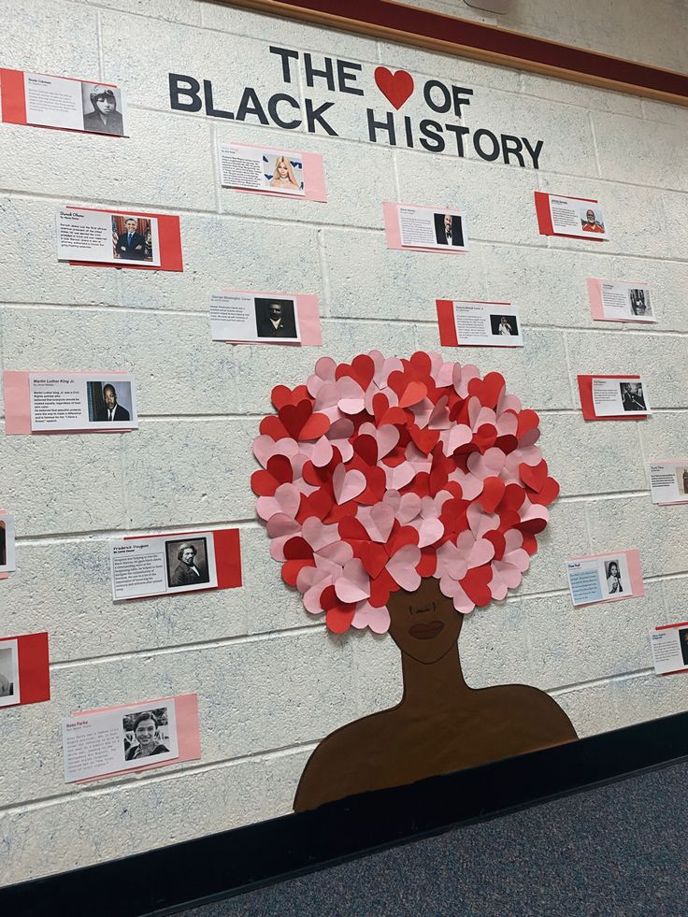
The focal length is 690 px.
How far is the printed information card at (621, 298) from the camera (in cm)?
195.5
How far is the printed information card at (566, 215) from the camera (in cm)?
192.9
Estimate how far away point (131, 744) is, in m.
1.33
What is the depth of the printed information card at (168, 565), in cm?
140.2
